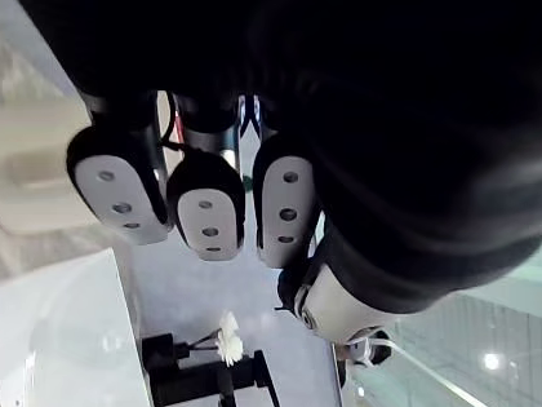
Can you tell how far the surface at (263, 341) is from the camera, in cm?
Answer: About 61.9cm.
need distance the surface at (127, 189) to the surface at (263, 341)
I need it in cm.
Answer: I'd say 57.1cm.
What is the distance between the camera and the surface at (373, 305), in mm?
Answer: Roughly 84mm.
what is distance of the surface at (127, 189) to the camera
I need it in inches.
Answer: It's about 3.9in away.
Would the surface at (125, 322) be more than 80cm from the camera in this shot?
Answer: No.
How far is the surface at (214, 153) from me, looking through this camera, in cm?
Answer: 10.6cm, roughly.
